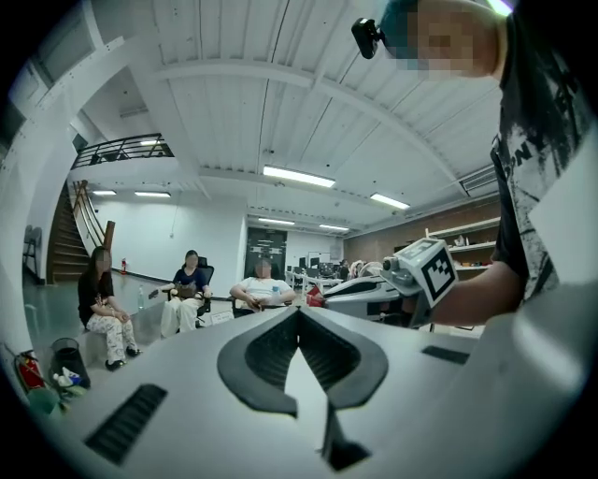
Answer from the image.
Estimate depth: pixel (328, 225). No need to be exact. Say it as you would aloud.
four hundred seventy-nine centimetres
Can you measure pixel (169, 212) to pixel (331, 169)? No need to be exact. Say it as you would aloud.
four hundred thirty-one centimetres
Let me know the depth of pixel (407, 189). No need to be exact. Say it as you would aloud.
two hundred seventy-nine centimetres
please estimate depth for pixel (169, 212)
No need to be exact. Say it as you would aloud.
three hundred eleven centimetres
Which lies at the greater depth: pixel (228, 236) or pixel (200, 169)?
pixel (228, 236)
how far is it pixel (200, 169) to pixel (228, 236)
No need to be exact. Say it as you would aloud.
one hundred eighty centimetres
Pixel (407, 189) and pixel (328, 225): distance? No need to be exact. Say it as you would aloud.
two hundred sixty-seven centimetres
